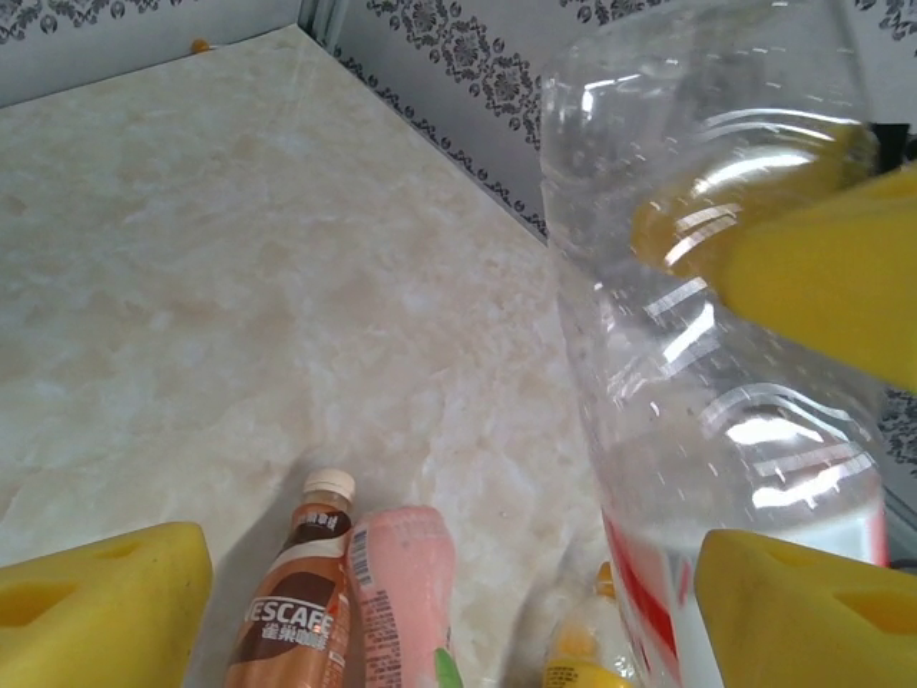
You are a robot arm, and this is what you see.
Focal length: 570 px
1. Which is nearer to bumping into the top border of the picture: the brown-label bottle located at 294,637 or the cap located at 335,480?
the cap
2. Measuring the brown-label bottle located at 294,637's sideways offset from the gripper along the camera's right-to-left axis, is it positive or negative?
positive
